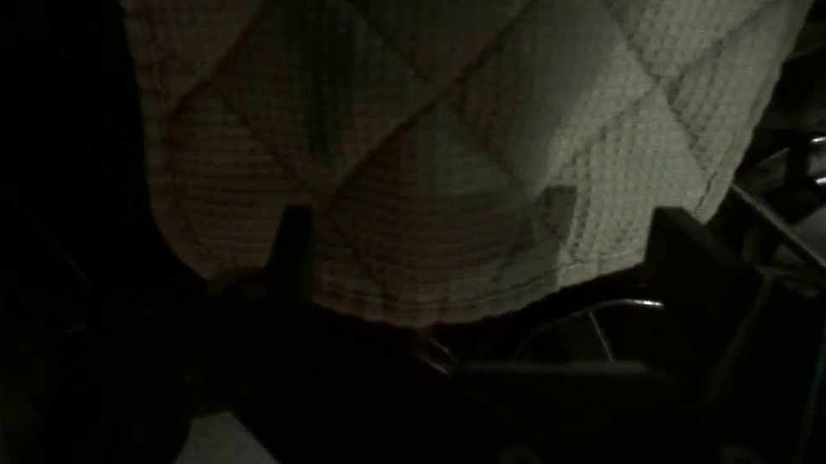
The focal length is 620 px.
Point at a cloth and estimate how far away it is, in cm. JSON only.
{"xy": [462, 44], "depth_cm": 15.3}
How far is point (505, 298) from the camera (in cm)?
17.9
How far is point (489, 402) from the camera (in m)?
0.079
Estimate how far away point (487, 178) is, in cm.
16.8
